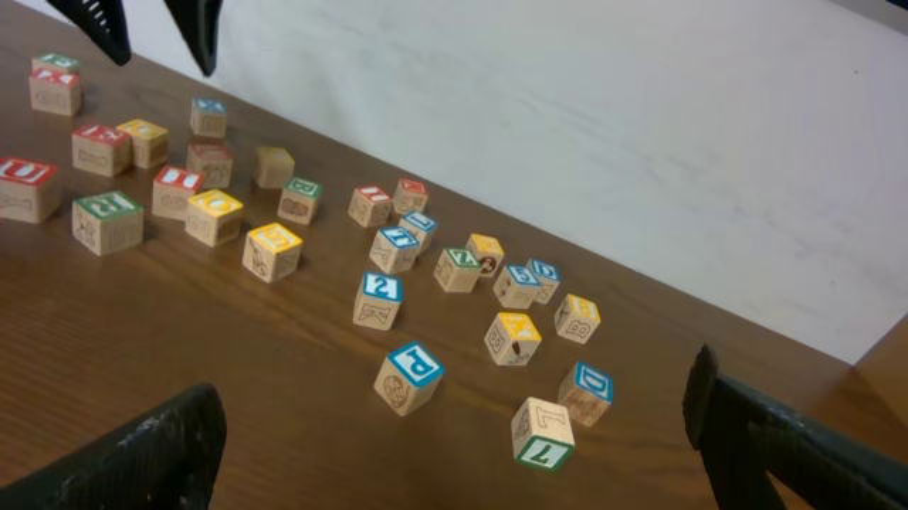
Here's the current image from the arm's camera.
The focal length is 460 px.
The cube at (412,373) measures four centimetres across.
